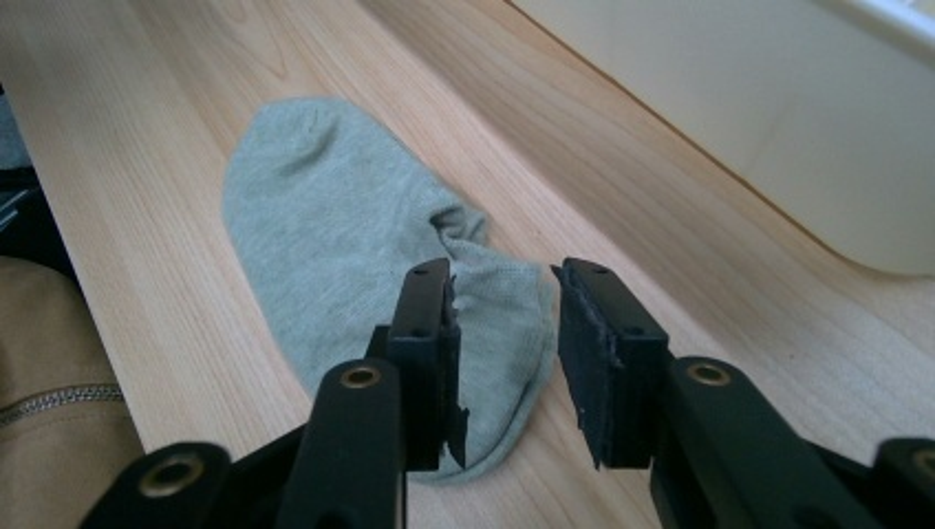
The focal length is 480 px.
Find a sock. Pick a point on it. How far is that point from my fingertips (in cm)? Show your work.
Where the fingertips would meet: at (504, 292), depth ≈ 11.2 cm
Sock: at (340, 232), depth ≈ 17.3 cm
Forward = object depth - fingertip depth = 17.3 - 11.2 = 6.1 cm
Right of the fingertips ≈ -5.4 cm
Down from the fingertips ≈ -1.8 cm
Total distance = sqrt(forward^2 + right^2 + down^2) = sqrt(6.1^2 + (-5.4)^2 + (-1.8)^2) = 8.3 cm
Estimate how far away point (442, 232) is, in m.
0.16
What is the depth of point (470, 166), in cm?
18.0
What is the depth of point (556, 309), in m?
0.15
